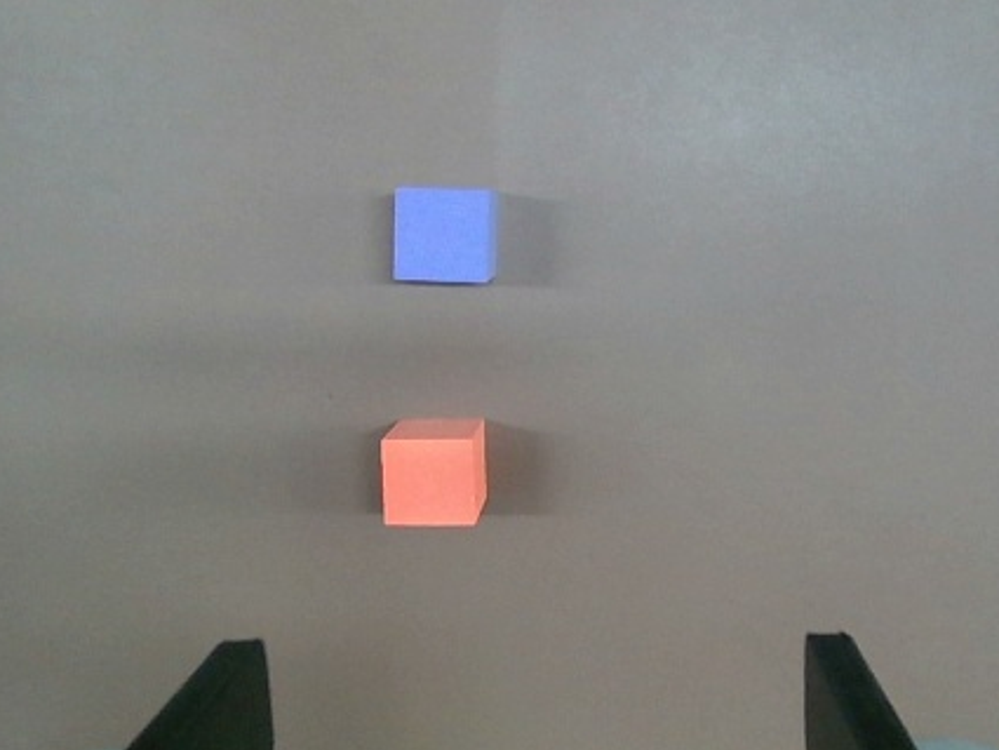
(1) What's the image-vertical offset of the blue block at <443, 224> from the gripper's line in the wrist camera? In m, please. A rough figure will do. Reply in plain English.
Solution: 0.07 m up in the wrist view.
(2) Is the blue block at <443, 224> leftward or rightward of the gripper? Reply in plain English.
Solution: Looks like left.
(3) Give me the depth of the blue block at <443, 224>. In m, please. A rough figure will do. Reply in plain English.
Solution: The depth is 0.59 m.
